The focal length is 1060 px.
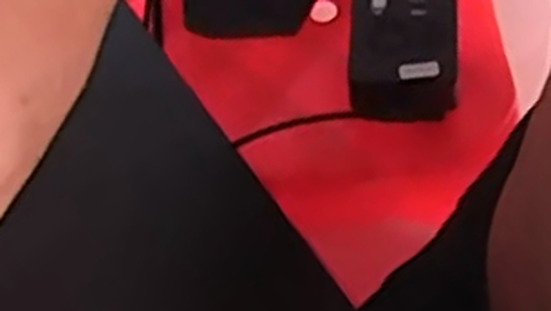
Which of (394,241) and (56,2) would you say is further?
(394,241)

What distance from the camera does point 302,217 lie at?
0.727 meters

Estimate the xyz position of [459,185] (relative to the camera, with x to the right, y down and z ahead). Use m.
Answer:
(0.129, 0.021, 0.736)

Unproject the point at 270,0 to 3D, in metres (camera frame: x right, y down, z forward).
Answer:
(-0.001, -0.040, 0.274)

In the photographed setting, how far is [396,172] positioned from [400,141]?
0.071 ft

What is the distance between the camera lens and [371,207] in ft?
2.400

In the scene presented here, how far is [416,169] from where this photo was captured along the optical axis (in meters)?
0.727

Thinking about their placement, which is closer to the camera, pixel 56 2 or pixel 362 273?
pixel 56 2

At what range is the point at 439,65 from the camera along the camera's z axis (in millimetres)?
687

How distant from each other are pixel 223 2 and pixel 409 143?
0.465 metres

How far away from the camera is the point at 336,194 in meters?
0.727

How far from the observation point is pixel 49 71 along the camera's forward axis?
0.709 feet

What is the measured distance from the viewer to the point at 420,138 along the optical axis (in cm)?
72.4

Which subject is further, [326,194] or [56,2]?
[326,194]

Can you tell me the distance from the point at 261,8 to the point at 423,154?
0.466 meters

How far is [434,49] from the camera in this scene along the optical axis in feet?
2.267

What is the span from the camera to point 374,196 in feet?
2.394

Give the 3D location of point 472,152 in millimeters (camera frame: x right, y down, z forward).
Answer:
(137, -2, 731)

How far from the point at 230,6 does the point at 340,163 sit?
1.481 ft

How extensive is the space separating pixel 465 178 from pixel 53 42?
547 millimetres

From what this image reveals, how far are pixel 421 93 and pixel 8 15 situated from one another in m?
0.505
